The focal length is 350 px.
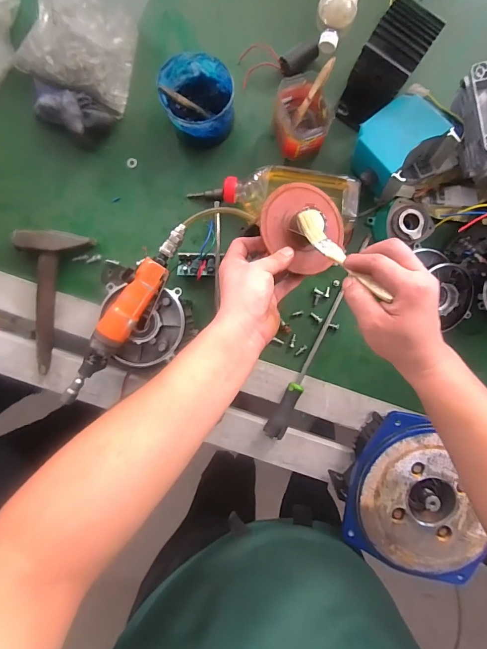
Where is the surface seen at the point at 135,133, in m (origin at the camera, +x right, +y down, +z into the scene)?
(-0.189, -0.337, 0.597)

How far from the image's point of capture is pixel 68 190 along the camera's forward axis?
1.975ft

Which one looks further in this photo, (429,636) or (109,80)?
(429,636)

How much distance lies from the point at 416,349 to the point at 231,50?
2.013ft

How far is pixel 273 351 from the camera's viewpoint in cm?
62.1

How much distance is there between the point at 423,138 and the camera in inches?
19.26

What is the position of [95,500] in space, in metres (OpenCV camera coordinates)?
(-0.114, 0.136, 0.292)

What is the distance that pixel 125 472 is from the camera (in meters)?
0.305

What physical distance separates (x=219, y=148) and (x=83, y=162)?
235 millimetres

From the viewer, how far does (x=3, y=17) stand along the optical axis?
0.563 metres

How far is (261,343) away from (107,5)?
1.906 ft

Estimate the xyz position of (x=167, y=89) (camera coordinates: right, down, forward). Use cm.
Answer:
(-11.4, -35.6, 50.4)

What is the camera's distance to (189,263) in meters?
0.593

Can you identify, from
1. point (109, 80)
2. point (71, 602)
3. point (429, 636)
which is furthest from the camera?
point (429, 636)

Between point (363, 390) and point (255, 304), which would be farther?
point (363, 390)

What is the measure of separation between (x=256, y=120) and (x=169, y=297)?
1.190ft

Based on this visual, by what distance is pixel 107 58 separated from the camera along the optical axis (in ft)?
1.794

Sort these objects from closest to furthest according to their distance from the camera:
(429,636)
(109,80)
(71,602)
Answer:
(71,602) < (109,80) < (429,636)

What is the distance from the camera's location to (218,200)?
0.578 meters

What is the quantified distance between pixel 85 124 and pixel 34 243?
8.38 inches

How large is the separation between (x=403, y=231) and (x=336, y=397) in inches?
12.05

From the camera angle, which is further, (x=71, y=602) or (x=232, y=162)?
(x=232, y=162)

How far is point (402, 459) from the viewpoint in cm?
46.0
